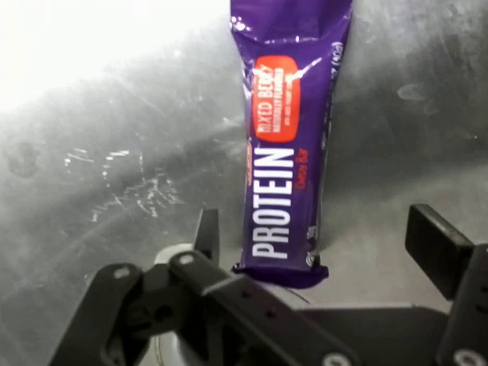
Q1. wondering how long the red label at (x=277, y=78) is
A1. 1.4 inches

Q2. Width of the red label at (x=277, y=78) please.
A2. 0.8 inches

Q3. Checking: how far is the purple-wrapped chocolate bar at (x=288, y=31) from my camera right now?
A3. 5.9 inches

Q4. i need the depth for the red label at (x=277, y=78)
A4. 6.1 inches

